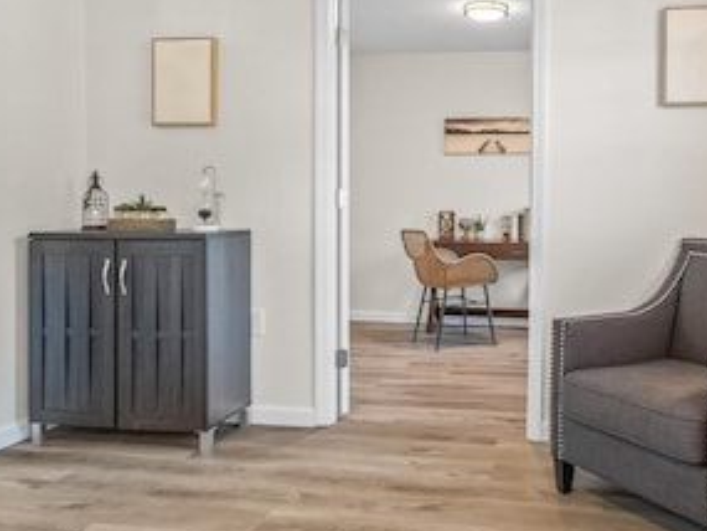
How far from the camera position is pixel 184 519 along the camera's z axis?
283 cm

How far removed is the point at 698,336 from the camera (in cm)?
309

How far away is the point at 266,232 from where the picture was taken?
392 centimetres

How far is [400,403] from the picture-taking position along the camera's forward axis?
14.3 feet

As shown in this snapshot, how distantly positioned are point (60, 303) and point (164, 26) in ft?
4.49

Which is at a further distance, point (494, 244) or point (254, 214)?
point (494, 244)

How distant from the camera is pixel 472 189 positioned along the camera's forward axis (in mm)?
7024

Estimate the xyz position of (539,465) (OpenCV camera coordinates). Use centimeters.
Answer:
(73, 77, 332)

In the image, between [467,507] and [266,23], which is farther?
[266,23]

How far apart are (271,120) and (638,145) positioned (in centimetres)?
163

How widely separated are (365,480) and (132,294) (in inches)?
47.3

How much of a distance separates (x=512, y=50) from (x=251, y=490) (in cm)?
488

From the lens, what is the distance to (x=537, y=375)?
366 cm

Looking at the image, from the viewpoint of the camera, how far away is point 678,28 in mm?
3359

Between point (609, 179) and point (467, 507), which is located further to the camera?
point (609, 179)

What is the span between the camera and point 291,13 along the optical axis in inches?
150

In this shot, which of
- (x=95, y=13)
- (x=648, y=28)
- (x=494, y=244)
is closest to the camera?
(x=648, y=28)

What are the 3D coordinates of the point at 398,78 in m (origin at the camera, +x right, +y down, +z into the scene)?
(0.39, -1.61, 7.12)

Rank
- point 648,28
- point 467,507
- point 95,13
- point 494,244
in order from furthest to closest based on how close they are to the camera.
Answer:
point 494,244, point 95,13, point 648,28, point 467,507

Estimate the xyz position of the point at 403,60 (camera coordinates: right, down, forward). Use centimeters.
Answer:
(43, -175, 710)

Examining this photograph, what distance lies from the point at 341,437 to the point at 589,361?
122 centimetres

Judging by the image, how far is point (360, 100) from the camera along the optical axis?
7.22 m

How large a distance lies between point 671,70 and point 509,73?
3.62 m
